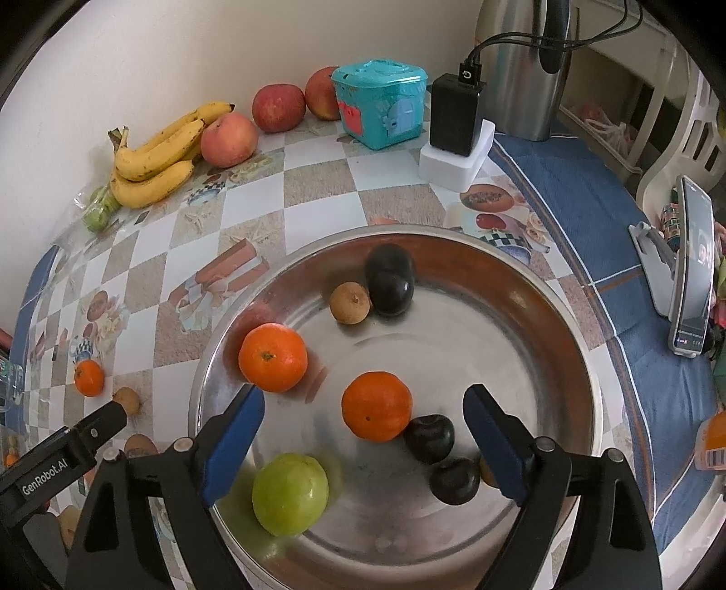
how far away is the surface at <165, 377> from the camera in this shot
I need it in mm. 177 mm
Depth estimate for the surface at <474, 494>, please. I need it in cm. 11.4 cm
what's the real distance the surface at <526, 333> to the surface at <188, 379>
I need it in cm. 23.6 cm
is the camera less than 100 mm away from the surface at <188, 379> no
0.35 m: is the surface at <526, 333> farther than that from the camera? no
